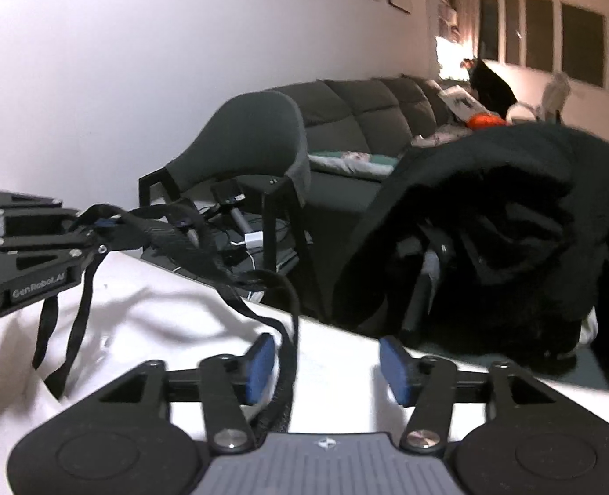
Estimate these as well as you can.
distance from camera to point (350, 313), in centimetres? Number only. 62.0
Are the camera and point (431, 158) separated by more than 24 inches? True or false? False.
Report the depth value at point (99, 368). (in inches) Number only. 6.9
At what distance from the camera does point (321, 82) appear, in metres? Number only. 1.420
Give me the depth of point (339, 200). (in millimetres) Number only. 869
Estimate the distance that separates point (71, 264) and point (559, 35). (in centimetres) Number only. 475.3
